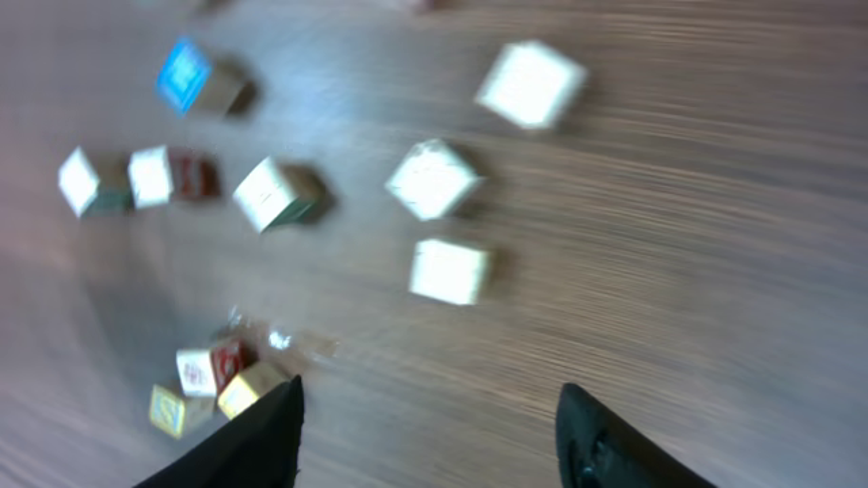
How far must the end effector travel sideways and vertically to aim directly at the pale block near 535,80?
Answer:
right 47 millimeters, up 55 millimeters
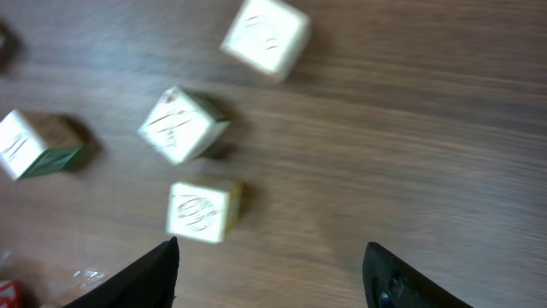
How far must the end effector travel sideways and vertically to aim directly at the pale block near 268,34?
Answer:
left 1 millimeter, up 68 millimeters
